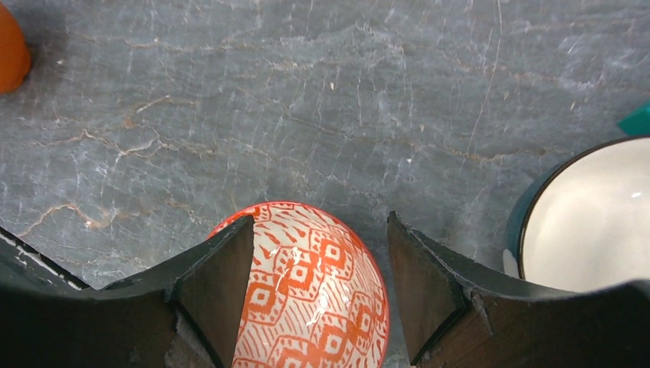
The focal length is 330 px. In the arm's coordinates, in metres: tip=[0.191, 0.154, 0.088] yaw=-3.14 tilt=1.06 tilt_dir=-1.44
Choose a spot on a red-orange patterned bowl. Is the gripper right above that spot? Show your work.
Red-orange patterned bowl: at (314, 323)
Where the gripper would land: (332, 224)
Error right in the image ~ -0.021 m
Error up in the image ~ -0.062 m
Image right, in the arm's axes = (cos(yaw), sin(yaw)) = (cos(-3.14), sin(-3.14)) = (-1.000, -0.002)
Image up, in the arm's axes = (-sin(yaw), cos(yaw)) = (0.002, -1.000)
Move = error right * image right + error up * image up = -0.021 * (-1.000, -0.002) + (-0.062) * (0.002, -1.000) = (0.021, 0.062) m
Goal = tip + move = (0.191, 0.154) + (0.021, 0.062) = (0.212, 0.216) m
Length of the move = sqrt(0.021**2 + 0.062**2) = 0.065 m
Lined up (within 0.02 m)? 0.065 >= 0.02, so no
